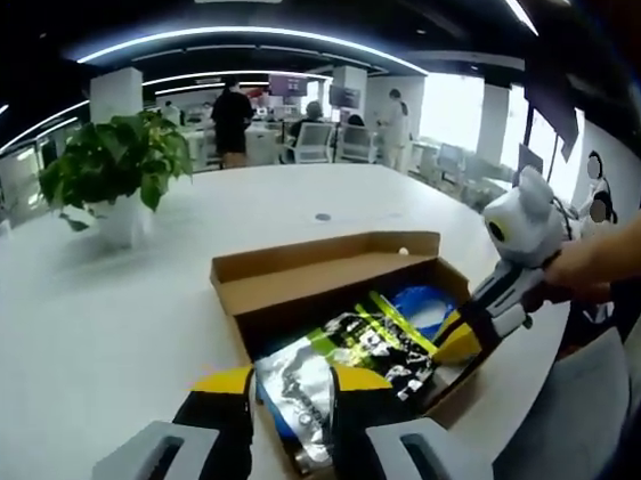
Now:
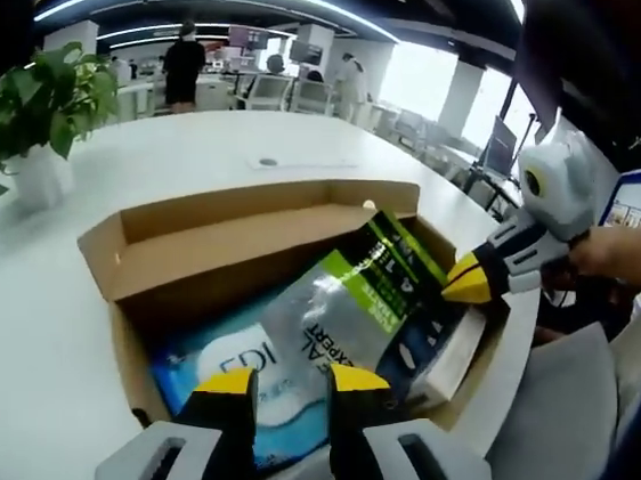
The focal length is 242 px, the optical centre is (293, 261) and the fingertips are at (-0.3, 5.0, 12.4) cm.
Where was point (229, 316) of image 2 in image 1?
[293, 336]
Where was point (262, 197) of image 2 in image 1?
[321, 249]
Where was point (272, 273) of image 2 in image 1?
[327, 304]
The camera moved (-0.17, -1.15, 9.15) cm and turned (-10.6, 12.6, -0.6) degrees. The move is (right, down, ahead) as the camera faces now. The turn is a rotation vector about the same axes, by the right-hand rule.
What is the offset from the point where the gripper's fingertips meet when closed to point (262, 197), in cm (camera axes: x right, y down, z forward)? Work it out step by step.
Match in image 1: (321, 249)
Lens distortion: small
With the camera's turn undone = (321, 249) rotated by (10.6, -12.6, 0.6) degrees = (268, 203)
Disparity in x = 268 - 262 = 6 px, too small to triangulate
Estimated depth ≈ 30.3 cm
Right of the camera ≈ -3.9 cm
Down from the camera ≈ -8.3 cm
From the fingertips = (right, down, depth) - fingertips = (-3.9, -8.3, 30.3) - (-0.3, 5.0, 12.4) = (-3.6, -13.3, 17.9) cm
Between the fingers? no
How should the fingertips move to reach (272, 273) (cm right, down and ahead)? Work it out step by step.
Match in image 1: (327, 304)
Lens distortion: too large to triangulate
Estimated depth ≈ 16.8 cm
Right of the camera = (x - centre x) * depth / focal length = (272 - 293) * 16.8 / 242 = -1.5 cm
Down from the camera = (y - centre y) * depth / focal length = (273 - 261) * 16.8 / 242 = 0.8 cm
From the fingertips = (right, down, depth) - fingertips = (-1.5, 0.8, 16.8) - (-0.3, 5.0, 12.4) = (-1.2, -4.2, 4.4) cm
Between the fingers? no
